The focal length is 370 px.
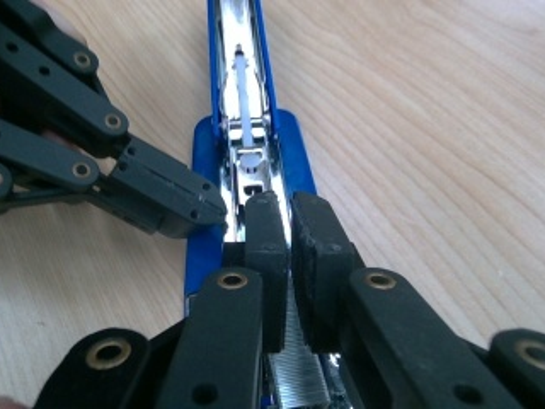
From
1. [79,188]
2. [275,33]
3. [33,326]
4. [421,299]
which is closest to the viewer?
[421,299]

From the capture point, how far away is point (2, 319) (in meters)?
0.137

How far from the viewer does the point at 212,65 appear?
155 mm

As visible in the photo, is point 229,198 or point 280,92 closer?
point 229,198

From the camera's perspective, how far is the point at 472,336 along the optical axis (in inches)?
5.42

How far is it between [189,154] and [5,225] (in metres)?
0.086

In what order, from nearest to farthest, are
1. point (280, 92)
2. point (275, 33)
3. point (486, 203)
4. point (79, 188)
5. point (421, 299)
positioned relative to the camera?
1. point (421, 299)
2. point (79, 188)
3. point (486, 203)
4. point (280, 92)
5. point (275, 33)

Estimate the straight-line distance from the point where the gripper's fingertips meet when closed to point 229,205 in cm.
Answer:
2.1

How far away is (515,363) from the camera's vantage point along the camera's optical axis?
54mm

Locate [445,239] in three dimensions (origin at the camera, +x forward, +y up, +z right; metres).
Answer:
(0.155, -0.014, 0.071)

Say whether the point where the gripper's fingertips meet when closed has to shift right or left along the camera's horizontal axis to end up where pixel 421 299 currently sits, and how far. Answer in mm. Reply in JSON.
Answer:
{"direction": "right", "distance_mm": 22}

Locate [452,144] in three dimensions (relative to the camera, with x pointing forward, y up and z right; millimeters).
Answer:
(178, 28, 84)

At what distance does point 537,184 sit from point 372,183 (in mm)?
72

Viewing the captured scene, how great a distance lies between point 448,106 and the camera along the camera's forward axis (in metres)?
0.189

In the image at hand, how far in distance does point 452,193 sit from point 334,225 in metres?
0.105

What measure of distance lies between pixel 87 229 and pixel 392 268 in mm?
128

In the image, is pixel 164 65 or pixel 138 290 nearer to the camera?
pixel 138 290

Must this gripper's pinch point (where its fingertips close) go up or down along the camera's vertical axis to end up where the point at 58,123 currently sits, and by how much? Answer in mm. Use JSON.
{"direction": "up", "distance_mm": 32}

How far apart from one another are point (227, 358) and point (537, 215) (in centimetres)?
16.2

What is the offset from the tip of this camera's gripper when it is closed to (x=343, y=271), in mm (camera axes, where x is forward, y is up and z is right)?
(-37, -7, 11)

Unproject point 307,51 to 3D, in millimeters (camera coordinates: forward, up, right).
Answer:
(207, 85, 19)

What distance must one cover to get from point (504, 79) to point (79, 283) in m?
0.228

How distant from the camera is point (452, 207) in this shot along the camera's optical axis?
0.162m

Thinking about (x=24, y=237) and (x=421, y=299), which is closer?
(x=421, y=299)

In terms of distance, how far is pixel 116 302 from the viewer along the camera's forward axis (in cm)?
14.1

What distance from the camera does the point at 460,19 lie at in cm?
22.0

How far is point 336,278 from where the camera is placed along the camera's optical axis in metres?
0.076
